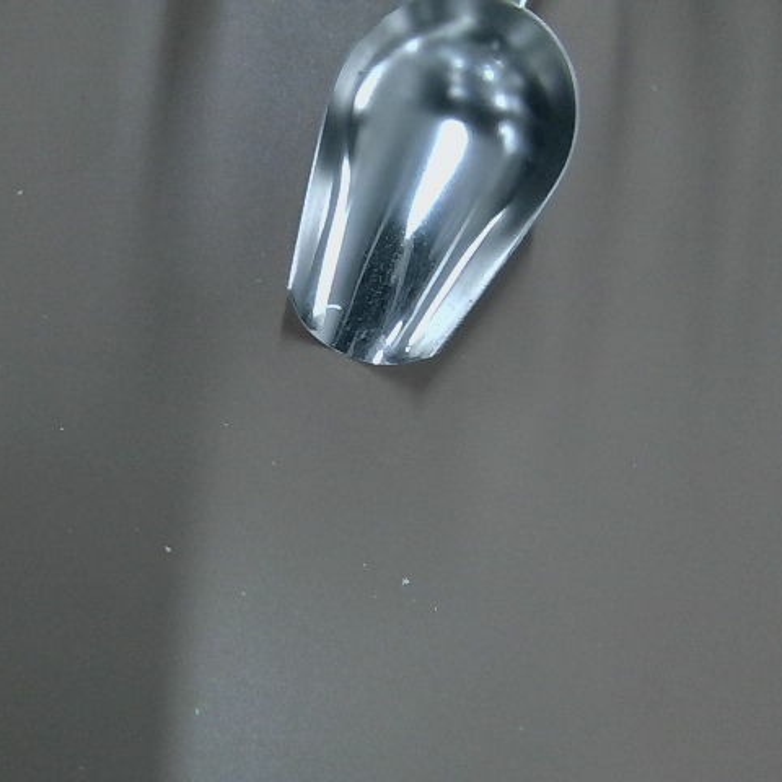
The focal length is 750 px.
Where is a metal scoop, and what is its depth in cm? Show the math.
Location: (437, 181)
Opposite edges: (317, 147), (543, 208)
Span in pixels = sqrt((543 - 317)^2 + (208 - 147)^2) = 234 px
Actual span: about 9.3 cm
Distance = focal length * actual span / span in pixels = 750 * 9.3 / 234 = 29.8 cm
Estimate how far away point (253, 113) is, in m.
0.330
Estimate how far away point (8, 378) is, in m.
0.322
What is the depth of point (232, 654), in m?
0.322
